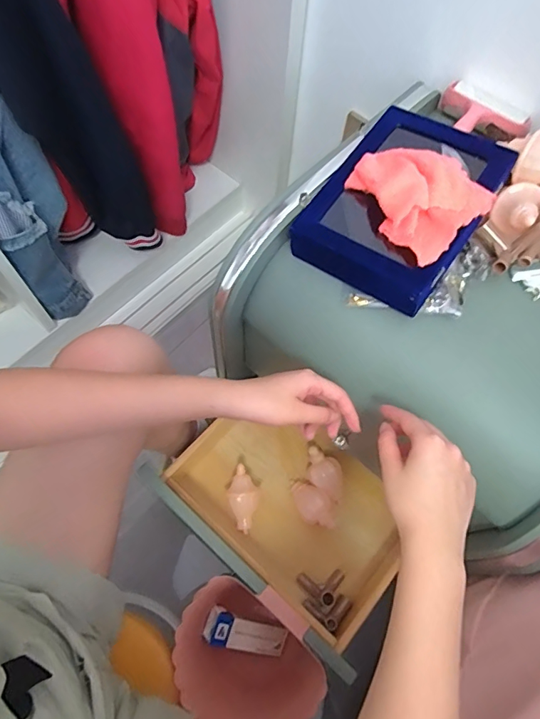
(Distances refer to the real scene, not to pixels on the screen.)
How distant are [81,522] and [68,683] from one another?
160mm

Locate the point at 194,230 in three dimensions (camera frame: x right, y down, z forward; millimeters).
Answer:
(-173, -295, 1037)

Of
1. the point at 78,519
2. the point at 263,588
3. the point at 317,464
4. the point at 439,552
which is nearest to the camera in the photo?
the point at 439,552

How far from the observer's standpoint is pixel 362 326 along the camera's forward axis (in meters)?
0.53

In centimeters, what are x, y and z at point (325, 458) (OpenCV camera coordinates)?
(8.7, 15.4, 70.4)

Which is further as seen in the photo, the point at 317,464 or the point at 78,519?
the point at 317,464

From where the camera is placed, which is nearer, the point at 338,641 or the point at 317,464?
the point at 338,641

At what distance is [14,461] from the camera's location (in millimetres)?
472

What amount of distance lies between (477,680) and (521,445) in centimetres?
23.4

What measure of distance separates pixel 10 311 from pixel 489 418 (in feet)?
2.81

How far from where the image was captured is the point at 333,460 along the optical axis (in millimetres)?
704

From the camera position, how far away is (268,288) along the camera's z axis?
0.54 metres

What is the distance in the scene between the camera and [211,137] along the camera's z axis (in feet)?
3.19

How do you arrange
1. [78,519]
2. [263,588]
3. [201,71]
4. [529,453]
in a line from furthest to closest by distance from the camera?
[201,71]
[263,588]
[78,519]
[529,453]

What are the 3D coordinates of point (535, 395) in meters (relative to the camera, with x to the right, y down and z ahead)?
(0.276, 0.037, 0.472)

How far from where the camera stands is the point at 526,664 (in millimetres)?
409

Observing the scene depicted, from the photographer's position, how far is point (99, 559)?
0.54 meters

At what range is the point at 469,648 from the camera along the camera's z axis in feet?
1.57

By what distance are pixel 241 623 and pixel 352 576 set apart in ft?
0.57

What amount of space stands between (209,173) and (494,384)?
0.83 meters

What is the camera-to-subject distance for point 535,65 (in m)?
0.56

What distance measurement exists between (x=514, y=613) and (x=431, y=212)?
412 mm
